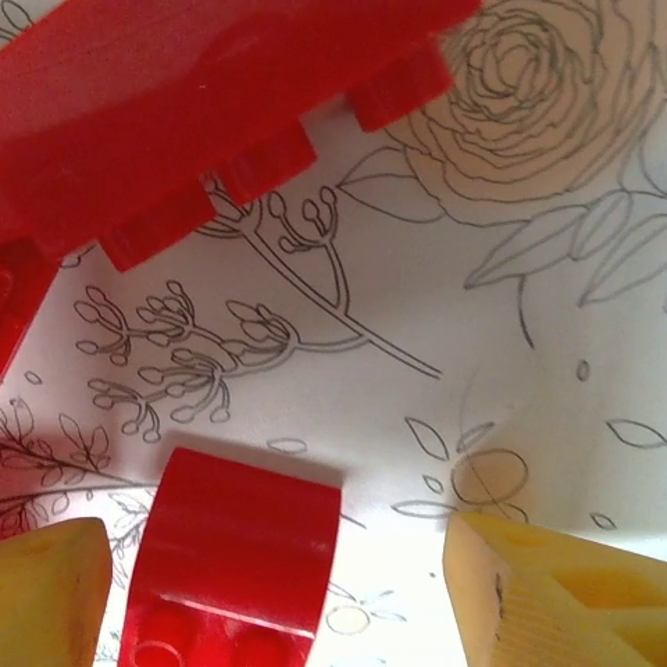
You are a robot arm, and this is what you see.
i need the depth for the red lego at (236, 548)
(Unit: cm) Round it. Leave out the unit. 9
